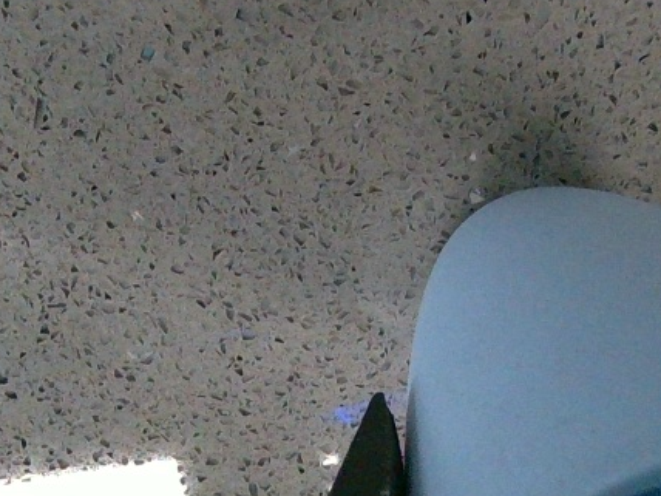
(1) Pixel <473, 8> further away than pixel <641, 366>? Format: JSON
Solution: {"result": true}
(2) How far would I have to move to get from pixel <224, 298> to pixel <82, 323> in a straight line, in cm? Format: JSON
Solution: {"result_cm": 3.7}
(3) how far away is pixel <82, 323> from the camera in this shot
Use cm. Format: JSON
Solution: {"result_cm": 15.8}
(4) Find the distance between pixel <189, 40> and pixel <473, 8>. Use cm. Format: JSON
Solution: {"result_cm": 6.7}
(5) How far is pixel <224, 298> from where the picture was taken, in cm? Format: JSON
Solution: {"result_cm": 15.8}
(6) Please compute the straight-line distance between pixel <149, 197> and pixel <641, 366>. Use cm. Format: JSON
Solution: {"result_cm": 12.1}
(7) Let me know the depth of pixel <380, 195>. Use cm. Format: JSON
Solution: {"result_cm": 15.4}
